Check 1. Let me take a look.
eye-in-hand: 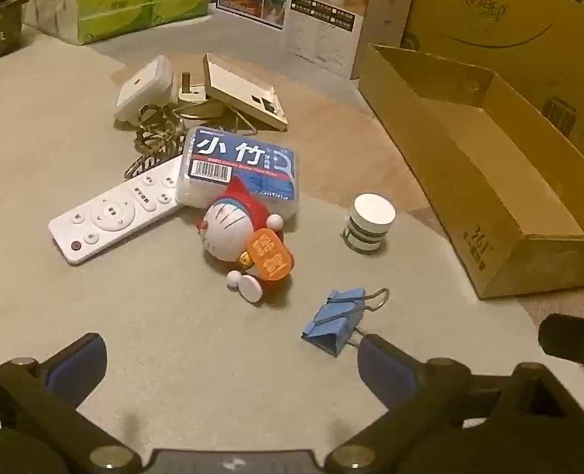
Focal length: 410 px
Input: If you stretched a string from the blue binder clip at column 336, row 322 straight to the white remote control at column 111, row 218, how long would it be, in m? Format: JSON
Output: {"result_m": 0.160}
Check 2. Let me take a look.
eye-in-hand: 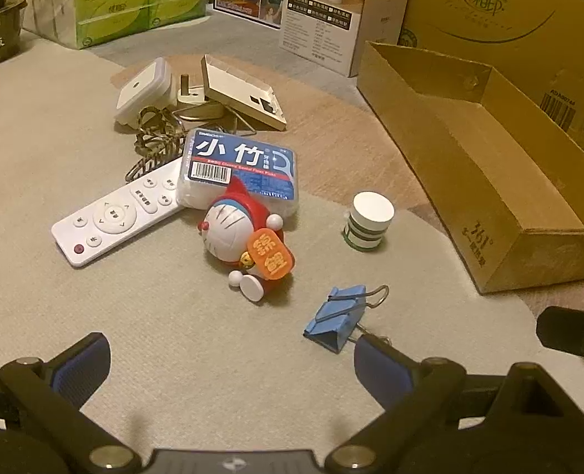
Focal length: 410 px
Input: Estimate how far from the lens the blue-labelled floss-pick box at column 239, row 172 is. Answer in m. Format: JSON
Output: {"result_m": 0.280}
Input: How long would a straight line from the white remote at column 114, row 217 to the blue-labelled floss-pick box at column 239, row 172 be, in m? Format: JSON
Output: {"result_m": 0.092}
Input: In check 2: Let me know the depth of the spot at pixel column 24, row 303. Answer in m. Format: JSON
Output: {"result_m": 0.216}
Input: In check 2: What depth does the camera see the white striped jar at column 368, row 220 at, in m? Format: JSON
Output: {"result_m": 0.282}
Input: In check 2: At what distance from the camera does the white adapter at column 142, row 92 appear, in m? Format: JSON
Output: {"result_m": 0.338}
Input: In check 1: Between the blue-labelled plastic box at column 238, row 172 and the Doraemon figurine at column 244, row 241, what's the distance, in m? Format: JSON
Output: {"result_m": 0.058}
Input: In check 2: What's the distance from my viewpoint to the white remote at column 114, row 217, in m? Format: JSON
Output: {"result_m": 0.265}
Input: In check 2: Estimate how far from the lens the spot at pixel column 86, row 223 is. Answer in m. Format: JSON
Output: {"result_m": 0.256}
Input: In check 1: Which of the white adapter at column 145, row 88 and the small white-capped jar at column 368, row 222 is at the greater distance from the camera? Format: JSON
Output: {"result": "white adapter"}
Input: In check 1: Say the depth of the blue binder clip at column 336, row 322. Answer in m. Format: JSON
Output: {"result_m": 0.231}
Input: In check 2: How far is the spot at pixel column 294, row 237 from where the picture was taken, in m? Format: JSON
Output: {"result_m": 0.299}
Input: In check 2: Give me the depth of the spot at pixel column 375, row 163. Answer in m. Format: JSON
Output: {"result_m": 0.386}
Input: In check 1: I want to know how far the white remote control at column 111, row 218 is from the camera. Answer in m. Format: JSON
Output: {"result_m": 0.259}
